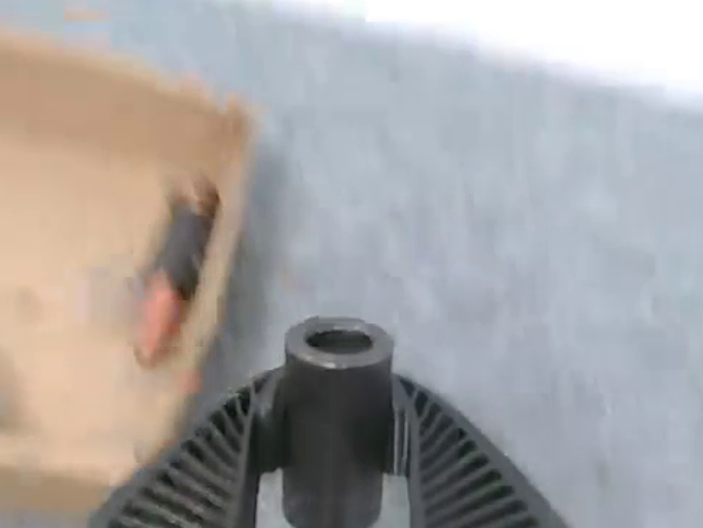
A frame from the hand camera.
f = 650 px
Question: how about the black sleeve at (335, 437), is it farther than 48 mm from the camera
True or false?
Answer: True.

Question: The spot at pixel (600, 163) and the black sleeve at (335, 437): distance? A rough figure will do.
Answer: 356 mm.

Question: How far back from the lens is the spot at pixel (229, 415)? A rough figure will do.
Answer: 109 mm.

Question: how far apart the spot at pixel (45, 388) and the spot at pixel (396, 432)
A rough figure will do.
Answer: 153 mm.

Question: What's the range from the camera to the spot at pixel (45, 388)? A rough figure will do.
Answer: 221 mm.

